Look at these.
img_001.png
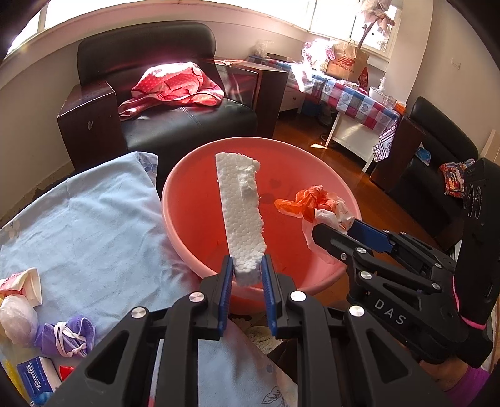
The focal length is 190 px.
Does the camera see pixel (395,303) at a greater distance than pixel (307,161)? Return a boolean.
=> false
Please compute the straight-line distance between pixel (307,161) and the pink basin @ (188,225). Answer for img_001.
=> 18.8 centimetres
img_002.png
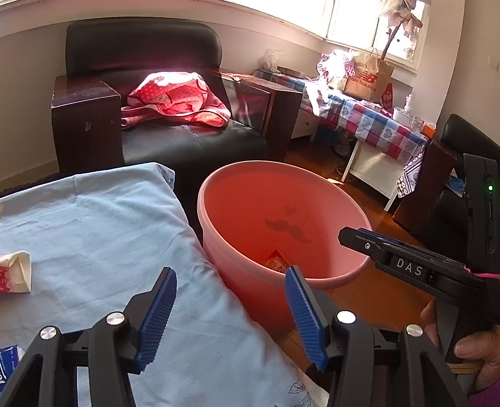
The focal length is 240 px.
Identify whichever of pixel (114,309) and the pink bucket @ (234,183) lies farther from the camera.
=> the pink bucket @ (234,183)
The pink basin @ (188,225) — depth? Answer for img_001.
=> 21.7 centimetres
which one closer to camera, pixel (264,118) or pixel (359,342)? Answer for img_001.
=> pixel (359,342)
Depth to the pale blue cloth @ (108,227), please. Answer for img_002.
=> 25.4 centimetres
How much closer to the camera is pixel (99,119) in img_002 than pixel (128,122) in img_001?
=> 8.3 centimetres
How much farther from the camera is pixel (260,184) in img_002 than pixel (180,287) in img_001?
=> 22.9 centimetres
